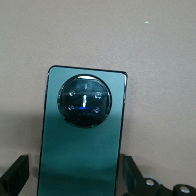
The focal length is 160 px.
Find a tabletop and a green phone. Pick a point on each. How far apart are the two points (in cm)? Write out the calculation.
Tabletop: at (167, 60), depth ~ 15.3 cm
Green phone: at (82, 138), depth ~ 14.1 cm
Difference in the image plane ~ 10.8 cm
Depth difference = 15.3 - 14.1 = 1.2 cm
Straight-line distance = sqrt(difference in the image plane**2 + depth difference**2) = sqrt(10.8**2 + 1.2**2) = 10.9 cm
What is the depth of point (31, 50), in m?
0.153
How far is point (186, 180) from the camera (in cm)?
15.2
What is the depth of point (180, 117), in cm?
15.3
